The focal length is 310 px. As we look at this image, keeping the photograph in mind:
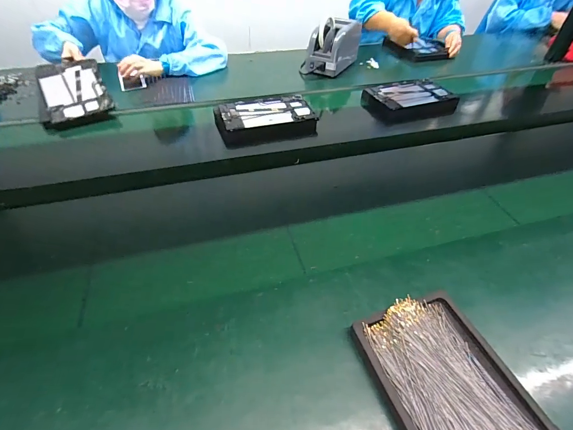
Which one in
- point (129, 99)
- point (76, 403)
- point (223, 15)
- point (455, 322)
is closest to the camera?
point (76, 403)

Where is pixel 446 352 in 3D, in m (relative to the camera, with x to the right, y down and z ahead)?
(0.200, 0.171, 0.391)

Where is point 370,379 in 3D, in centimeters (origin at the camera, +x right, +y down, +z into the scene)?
(10.3, 20.0, 38.2)

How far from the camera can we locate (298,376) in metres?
0.390

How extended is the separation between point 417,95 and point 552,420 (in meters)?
0.836

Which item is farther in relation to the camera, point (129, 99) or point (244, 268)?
point (129, 99)

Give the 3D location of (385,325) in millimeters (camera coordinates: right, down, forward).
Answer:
(131, 147, 416)

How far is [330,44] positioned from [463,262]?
81.1 centimetres

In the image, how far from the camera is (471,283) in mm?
491

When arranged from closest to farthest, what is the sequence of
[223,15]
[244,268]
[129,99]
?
[244,268] → [129,99] → [223,15]

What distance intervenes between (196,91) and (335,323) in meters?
0.883

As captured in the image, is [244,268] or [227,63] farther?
[227,63]

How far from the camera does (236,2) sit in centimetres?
173.8

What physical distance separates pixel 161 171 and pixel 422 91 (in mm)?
786

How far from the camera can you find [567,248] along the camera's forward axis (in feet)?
1.809

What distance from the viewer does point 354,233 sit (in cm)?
57.6

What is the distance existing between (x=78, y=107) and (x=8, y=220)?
42.2cm

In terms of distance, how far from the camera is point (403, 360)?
0.383 m

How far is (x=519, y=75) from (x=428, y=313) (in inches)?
67.56

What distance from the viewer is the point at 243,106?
2.770 feet

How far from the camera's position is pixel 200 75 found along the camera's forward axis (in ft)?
3.305

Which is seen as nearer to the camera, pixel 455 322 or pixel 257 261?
pixel 455 322

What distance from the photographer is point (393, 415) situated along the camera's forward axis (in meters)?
0.352
